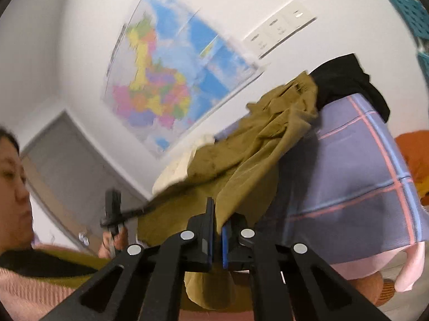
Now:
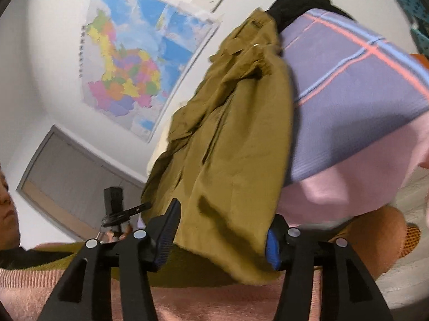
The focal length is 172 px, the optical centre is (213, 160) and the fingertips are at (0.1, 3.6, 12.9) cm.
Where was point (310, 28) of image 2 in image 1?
[355, 123]
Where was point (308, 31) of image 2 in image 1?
[354, 127]
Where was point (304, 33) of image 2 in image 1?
[349, 127]
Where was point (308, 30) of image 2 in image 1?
[352, 124]
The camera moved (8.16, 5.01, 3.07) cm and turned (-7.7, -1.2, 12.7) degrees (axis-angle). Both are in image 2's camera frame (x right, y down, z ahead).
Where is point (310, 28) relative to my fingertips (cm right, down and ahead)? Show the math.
In image 1: (355, 123)
Lens distortion: too large to triangulate
Depth: about 15.0 cm
Right of the camera: about 13.1 cm
Down from the camera: about -17.9 cm
From the fingertips = (right, down, depth) - fingertips = (13.1, -17.9, 15.0) - (0.1, 3.6, 12.9) = (13.0, -21.5, 2.1) cm
Between the fingers? no
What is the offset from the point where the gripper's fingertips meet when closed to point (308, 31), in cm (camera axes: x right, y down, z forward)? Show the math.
In image 1: (354, 127)
Lens distortion: too large to triangulate
Depth: about 15.2 cm
Right of the camera: about 12.7 cm
Down from the camera: about -17.4 cm
From the fingertips = (right, down, depth) - fingertips = (12.7, -17.4, 15.2) - (0.1, 3.6, 12.9) = (12.6, -21.0, 2.3) cm
Between the fingers? no
